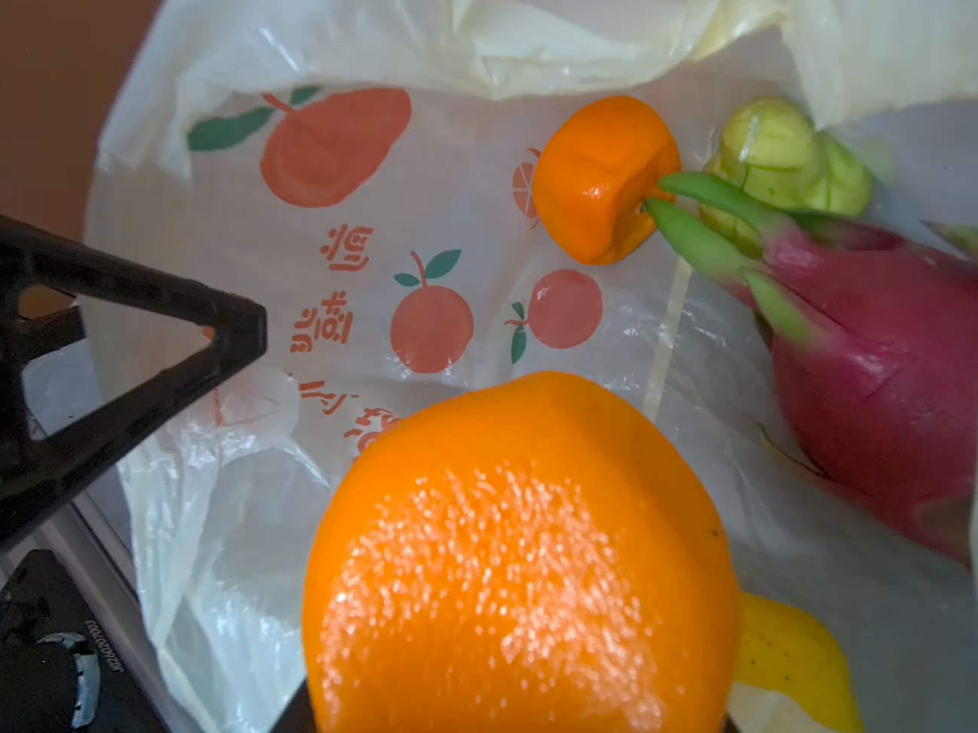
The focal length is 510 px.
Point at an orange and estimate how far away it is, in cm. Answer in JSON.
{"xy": [522, 608], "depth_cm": 6.4}
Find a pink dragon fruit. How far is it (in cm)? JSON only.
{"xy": [874, 309], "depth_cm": 16.5}
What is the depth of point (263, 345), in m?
0.162
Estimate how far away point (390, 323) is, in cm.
26.7
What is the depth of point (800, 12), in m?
0.095
